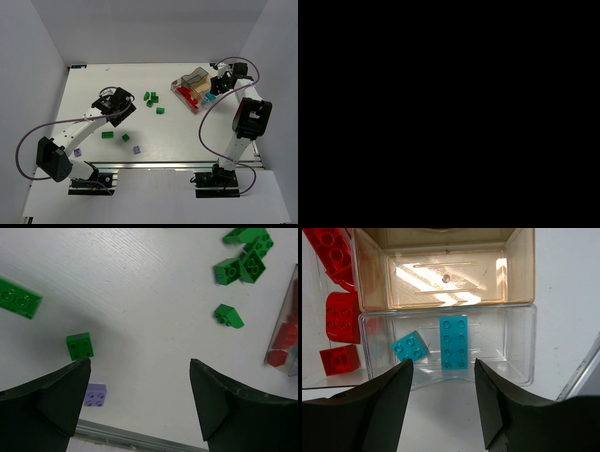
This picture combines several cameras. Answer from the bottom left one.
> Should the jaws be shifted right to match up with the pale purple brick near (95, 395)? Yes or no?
no
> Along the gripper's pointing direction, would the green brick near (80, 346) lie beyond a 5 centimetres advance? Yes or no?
yes
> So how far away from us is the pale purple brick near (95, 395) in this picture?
about 29.3 centimetres
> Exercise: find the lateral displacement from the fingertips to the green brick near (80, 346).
left by 8.5 centimetres
